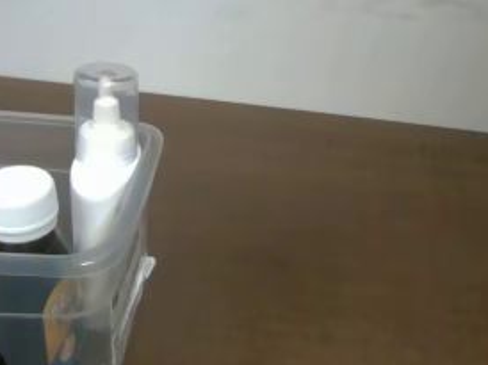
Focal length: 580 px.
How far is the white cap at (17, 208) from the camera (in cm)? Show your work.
True size ≈ 3.4 cm
Edge pixels: (17, 166), (17, 243)
Size in pixels = 243 - 166 = 77 px
Depth = focal length * true size / size in pixels = 580 * 3.4 / 77 = 25.6 cm
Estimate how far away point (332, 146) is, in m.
0.563
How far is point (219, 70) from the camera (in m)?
0.631
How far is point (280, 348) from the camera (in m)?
0.329
